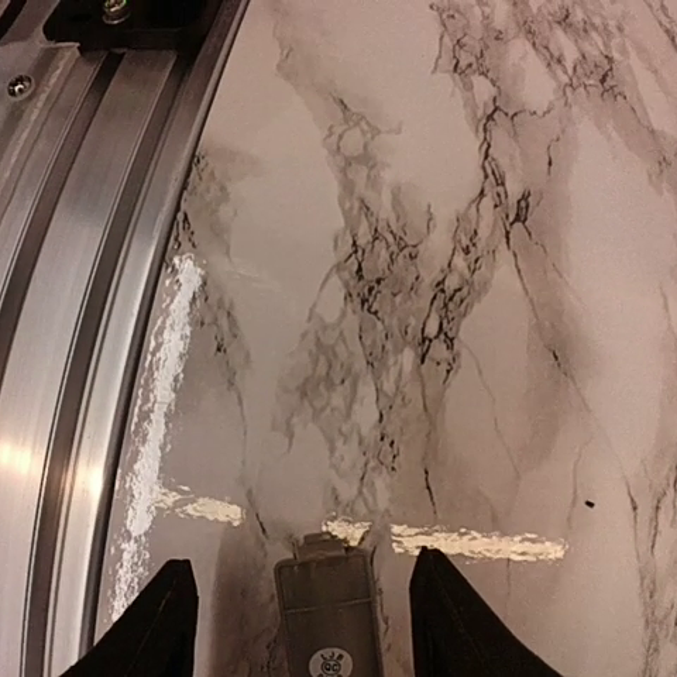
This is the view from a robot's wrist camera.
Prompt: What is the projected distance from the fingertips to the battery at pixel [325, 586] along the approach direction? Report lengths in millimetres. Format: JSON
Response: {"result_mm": 10}

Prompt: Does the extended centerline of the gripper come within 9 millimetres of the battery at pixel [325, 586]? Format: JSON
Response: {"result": false}

